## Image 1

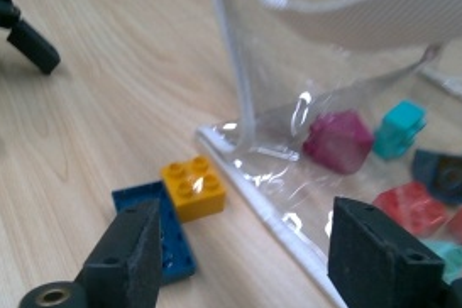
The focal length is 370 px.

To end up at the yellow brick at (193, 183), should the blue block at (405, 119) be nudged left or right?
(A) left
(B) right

A

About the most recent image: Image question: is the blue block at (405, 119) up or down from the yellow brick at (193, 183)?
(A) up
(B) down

A

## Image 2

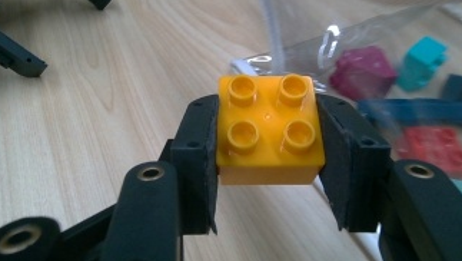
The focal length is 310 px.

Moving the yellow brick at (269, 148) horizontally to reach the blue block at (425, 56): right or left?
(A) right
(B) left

A

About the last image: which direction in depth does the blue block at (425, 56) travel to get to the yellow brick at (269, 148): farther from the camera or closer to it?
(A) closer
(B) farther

A

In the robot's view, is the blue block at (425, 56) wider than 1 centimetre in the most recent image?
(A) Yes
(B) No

A

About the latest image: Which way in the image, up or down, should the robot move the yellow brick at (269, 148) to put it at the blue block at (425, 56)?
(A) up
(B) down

A

